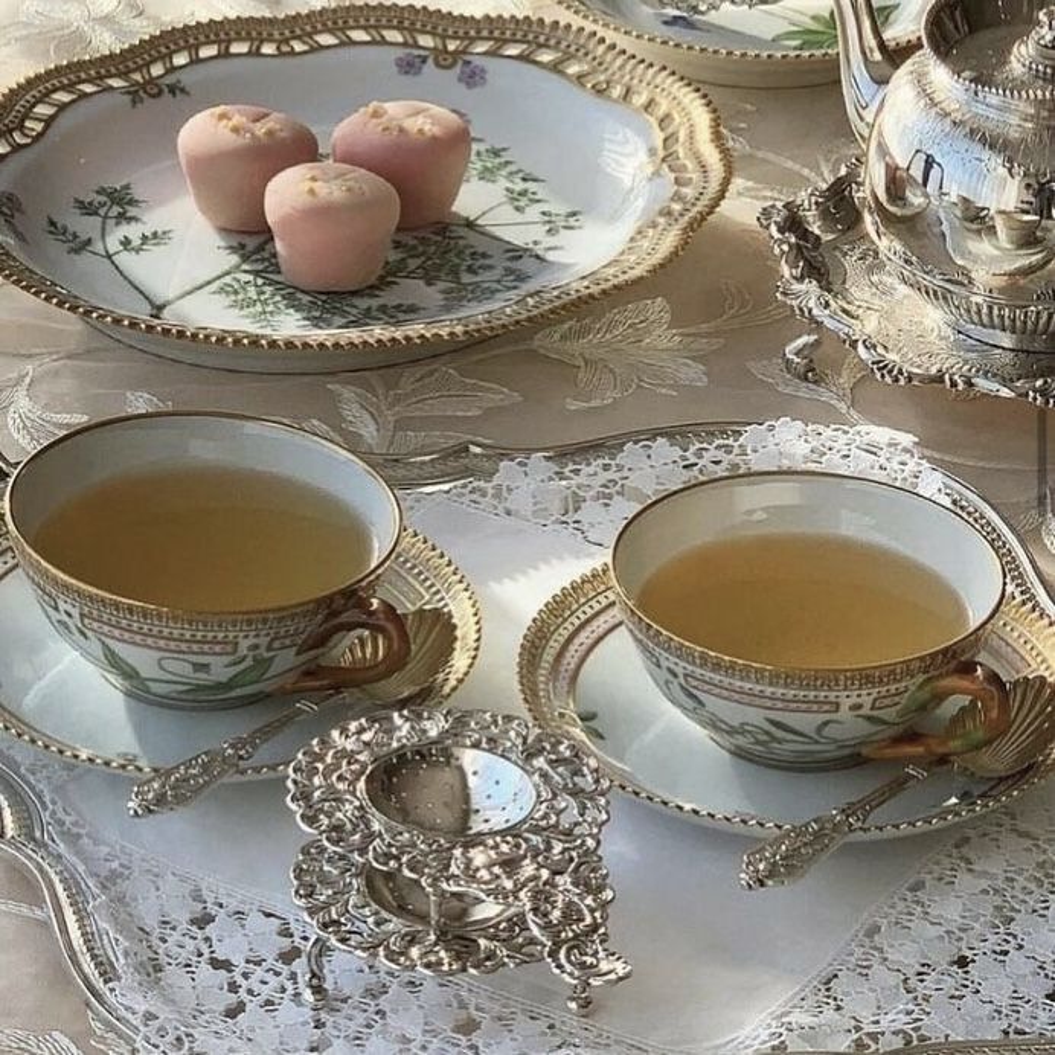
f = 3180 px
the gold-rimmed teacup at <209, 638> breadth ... 4.0 inches
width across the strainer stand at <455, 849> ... 2.9 inches
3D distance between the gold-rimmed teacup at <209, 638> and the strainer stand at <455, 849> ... 3.4 inches
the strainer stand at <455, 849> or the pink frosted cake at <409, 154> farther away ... the pink frosted cake
